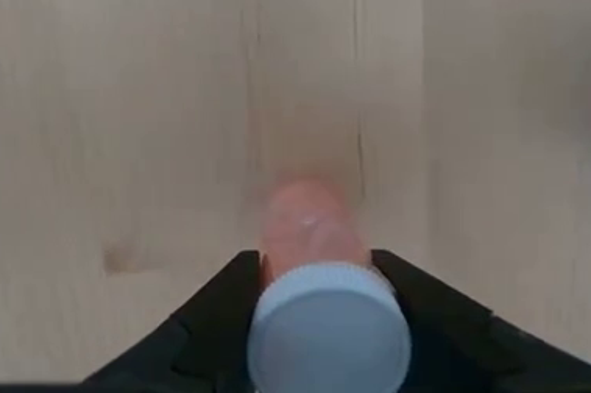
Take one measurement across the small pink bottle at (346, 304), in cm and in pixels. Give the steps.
Real size ≈ 2.2 cm
Opposite edges: (260, 295), (400, 311)
Size in pixels = √((400 - 260)² + (311 - 295)²) = 141 px
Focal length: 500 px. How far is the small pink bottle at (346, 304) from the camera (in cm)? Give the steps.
Depth = focal length · real size / size in pixels = 500 · 2.2 / 141 = 7.8 cm
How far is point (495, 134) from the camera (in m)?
0.14
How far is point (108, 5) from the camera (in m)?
0.13
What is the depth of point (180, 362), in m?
0.06
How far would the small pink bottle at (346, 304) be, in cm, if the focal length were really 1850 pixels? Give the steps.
Depth = focal length · real size / size in pixels = 1850 · 2.2 / 141 = 28.9 cm
